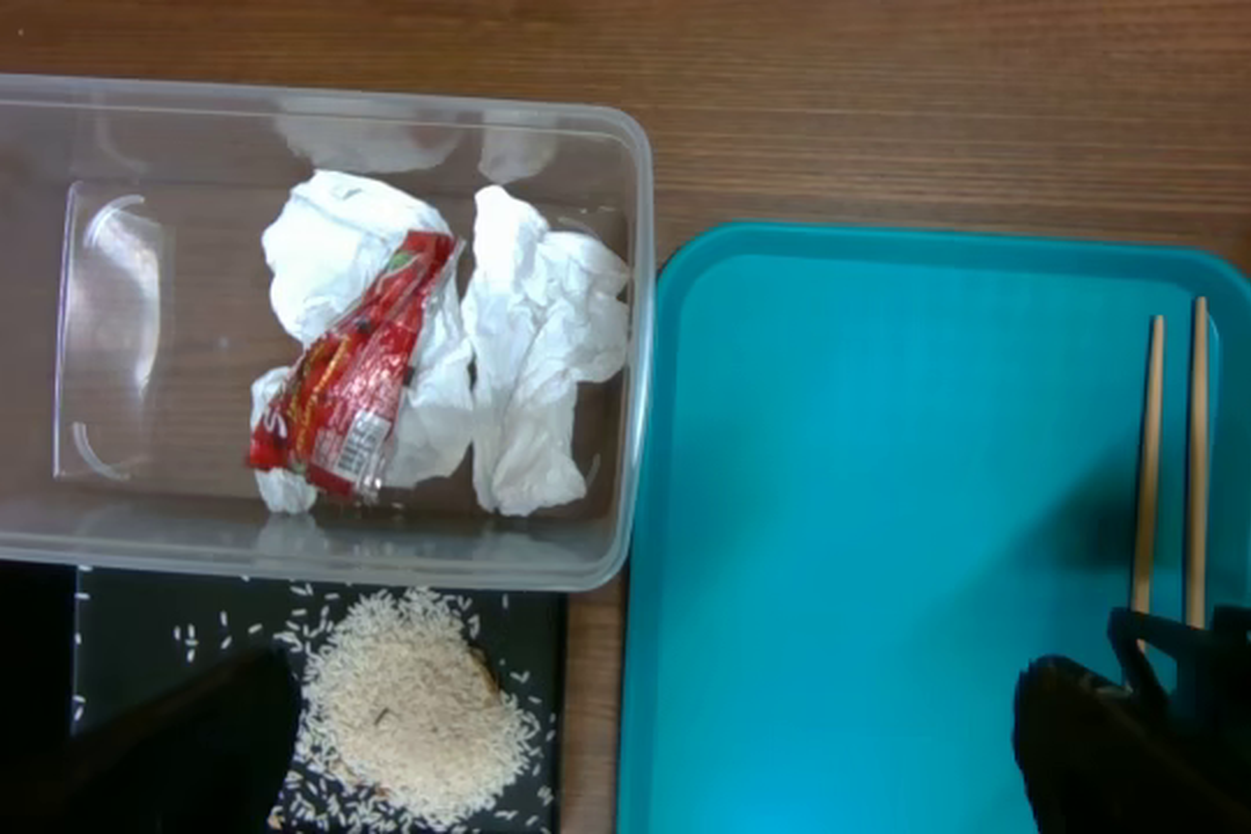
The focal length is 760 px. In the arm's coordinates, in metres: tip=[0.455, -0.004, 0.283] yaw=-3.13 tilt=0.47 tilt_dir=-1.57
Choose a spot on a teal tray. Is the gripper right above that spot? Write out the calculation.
Teal tray: pixel (881, 540)
Going straight down, the gripper lands at: (653, 497)
Error right in the image ≈ 0.116 m
Error up in the image ≈ -0.021 m
Image right, in the arm's axes = (cos(yaw), sin(yaw)) = (cos(-3.13), sin(-3.13)) = (-1.000, -0.012)
Image up, in the arm's axes = (-sin(yaw), cos(yaw)) = (0.012, -1.000)
Move = error right × image right + error up × image up = 0.116 × (-1.000, -0.012) + (-0.021) × (0.012, -1.000) = (-0.116, 0.020) m
Goal = tip + move = (0.455, -0.004) + (-0.116, 0.020) = (0.339, 0.016) m
Distance to move = √((-0.116)² + 0.020²) = 0.118 m
Lined up (within 0.02 m)? 0.118 ≥ 0.02, so no
